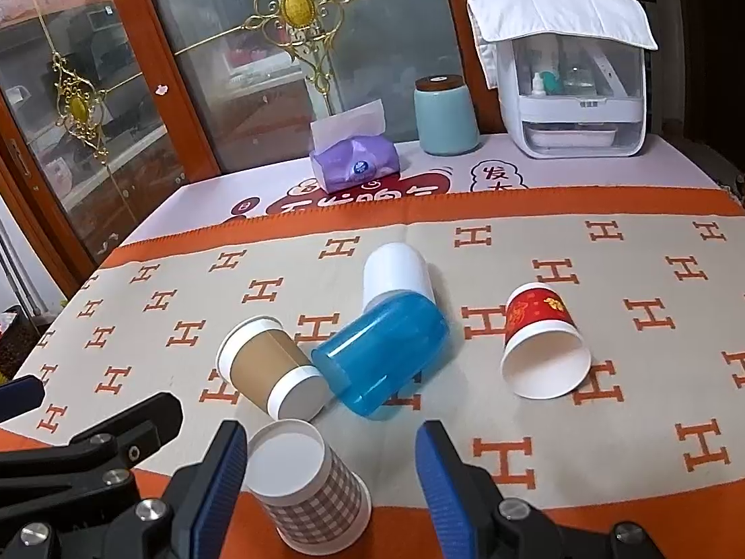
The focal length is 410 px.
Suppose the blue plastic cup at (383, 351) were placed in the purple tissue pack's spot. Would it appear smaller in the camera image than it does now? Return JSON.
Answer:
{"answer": "yes"}
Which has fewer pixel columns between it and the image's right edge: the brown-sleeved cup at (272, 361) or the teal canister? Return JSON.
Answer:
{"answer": "the teal canister"}
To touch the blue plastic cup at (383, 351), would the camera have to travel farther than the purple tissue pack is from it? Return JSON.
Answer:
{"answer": "no"}
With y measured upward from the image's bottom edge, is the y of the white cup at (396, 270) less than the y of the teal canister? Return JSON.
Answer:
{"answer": "yes"}
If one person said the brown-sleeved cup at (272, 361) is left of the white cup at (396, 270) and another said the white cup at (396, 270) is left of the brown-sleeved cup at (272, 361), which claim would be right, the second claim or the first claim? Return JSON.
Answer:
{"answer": "the first claim"}
